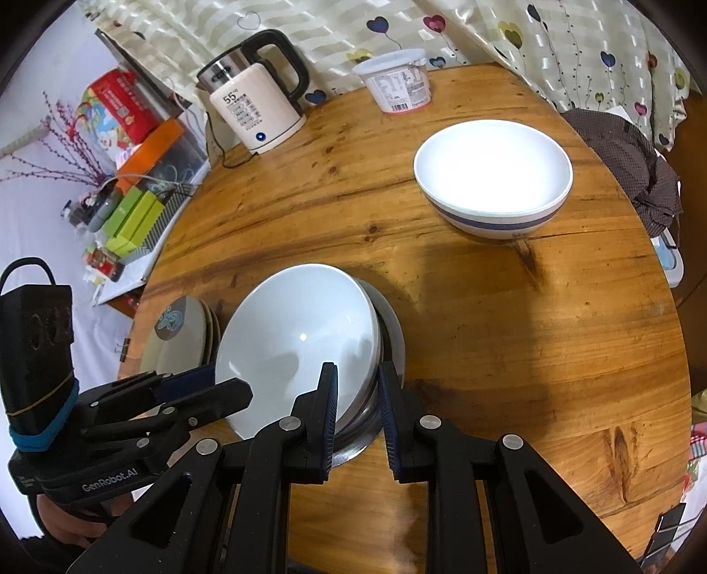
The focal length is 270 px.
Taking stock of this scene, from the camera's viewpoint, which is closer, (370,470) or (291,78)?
(370,470)

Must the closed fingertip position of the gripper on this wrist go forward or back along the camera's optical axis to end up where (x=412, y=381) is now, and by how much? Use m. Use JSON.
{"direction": "forward", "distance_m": 0.038}

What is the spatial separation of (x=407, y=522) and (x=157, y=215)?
0.82 metres

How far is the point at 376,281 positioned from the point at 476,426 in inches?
5.21

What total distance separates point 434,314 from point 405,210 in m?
0.11

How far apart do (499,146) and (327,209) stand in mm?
190

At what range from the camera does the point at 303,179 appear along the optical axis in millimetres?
347

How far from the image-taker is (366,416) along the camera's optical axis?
12.6 centimetres

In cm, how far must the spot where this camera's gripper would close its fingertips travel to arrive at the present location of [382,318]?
3.7

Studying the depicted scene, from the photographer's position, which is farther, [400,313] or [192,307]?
[192,307]

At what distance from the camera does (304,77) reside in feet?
1.28

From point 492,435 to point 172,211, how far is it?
0.81m

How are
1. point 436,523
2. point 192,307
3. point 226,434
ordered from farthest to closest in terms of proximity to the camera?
1. point 192,307
2. point 226,434
3. point 436,523

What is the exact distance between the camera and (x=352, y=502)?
0.14 m

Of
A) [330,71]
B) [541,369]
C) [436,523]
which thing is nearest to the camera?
[436,523]

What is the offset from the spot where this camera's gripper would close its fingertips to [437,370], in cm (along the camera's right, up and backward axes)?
(5.3, -0.9, -3.5)

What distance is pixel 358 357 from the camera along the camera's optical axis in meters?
0.15

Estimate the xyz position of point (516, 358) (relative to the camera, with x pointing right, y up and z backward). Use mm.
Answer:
(102, -37, -145)

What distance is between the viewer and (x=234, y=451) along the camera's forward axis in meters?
0.07

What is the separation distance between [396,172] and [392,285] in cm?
14.5

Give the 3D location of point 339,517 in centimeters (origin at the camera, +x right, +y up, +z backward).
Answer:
(-0.9, -14.6, -13.8)

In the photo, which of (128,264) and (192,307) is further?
(128,264)

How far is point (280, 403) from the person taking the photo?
6.42 inches

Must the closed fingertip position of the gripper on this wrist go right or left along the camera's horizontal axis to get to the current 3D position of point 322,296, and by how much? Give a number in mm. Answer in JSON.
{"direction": "left", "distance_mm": 20}

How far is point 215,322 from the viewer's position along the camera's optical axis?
0.26 meters

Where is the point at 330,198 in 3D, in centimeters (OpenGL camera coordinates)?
(-2.6, 11.7, -29.7)

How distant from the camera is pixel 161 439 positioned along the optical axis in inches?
3.49
